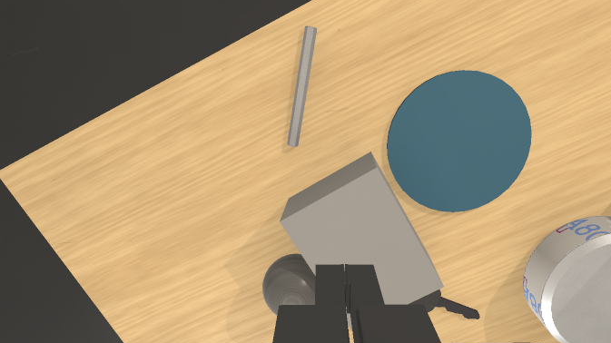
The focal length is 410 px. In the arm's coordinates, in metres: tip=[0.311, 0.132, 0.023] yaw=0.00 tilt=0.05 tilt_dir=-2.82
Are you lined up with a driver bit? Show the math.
Driver bit: pixel (301, 85)
Spot straight below the gripper: (342, 221)
Gap right in the picture ≈ -0.024 m
Gap up in the picture ≈ 0.070 m
Picture right, in the arm's axes = (cos(yaw), sin(yaw)) = (cos(0.00), sin(0.00)) = (1.000, 0.000)
Picture up, in the arm's axes = (-sin(yaw), cos(yaw)) = (0.000, 1.000)
Move = gap right × picture right + gap up × picture up = -0.024 × (1.000, 0.000) + 0.070 × (0.000, 1.000) = (-0.024, 0.070) m
Goal = tip + move = (0.311, 0.132) + (-0.024, 0.070) = (0.287, 0.202) m
Length of the move = √((-0.024)² + 0.070²) = 0.074 m
Lined up (within 0.02 m)? 0.074 ≥ 0.02, so no
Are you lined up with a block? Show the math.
Block: pixel (361, 230)
Spot straight below the gripper: (342, 221)
Gap right in the picture ≈ 0.011 m
Gap up in the picture ≈ -0.005 m
Picture right, in the arm's axes = (cos(yaw), sin(yaw)) = (cos(0.00), sin(0.00)) = (1.000, 0.000)
Picture up, in the arm's axes = (-sin(yaw), cos(yaw)) = (0.000, 1.000)
Move = gap right × picture right + gap up × picture up = 0.011 × (1.000, 0.000) + (-0.005) × (0.000, 1.000) = (0.011, -0.005) m
Goal = tip + move = (0.311, 0.132) + (0.011, -0.005) = (0.322, 0.127) m
Length of the move = √(0.011² + (-0.005)²) = 0.012 m
Lined up (within 0.02 m)? 0.012 < 0.02, so yes
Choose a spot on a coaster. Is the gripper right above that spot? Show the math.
Coaster: pixel (458, 141)
Spot straight below the gripper: (342, 221)
Gap right in the picture ≈ 0.070 m
Gap up in the picture ≈ 0.038 m
Picture right, in the arm's axes = (cos(yaw), sin(yaw)) = (cos(0.00), sin(0.00)) = (1.000, 0.000)
Picture up, in the arm's axes = (-sin(yaw), cos(yaw)) = (0.000, 1.000)
Move = gap right × picture right + gap up × picture up = 0.070 × (1.000, 0.000) + 0.038 × (0.000, 1.000) = (0.070, 0.038) m
Goal = tip + move = (0.311, 0.132) + (0.070, 0.038) = (0.381, 0.170) m
Length of the move = √(0.070² + 0.038²) = 0.080 m
Lined up (within 0.02 m)? 0.080 ≥ 0.02, so no
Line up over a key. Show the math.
Key: pixel (448, 305)
Spot straight below the gripper: (342, 221)
Gap right in the picture ≈ 0.075 m
Gap up in the picture ≈ -0.077 m
Picture right, in the arm's axes = (cos(yaw), sin(yaw)) = (cos(0.00), sin(0.00)) = (1.000, 0.000)
Picture up, in the arm's axes = (-sin(yaw), cos(yaw)) = (0.000, 1.000)
Move = gap right × picture right + gap up × picture up = 0.075 × (1.000, 0.000) + (-0.077) × (0.000, 1.000) = (0.075, -0.077) m
Goal = tip + move = (0.311, 0.132) + (0.075, -0.077) = (0.386, 0.055) m
Length of the move = √(0.075² + (-0.077)²) = 0.107 m
Lined up already (within 0.02 m)? 0.107 ≥ 0.02, so no
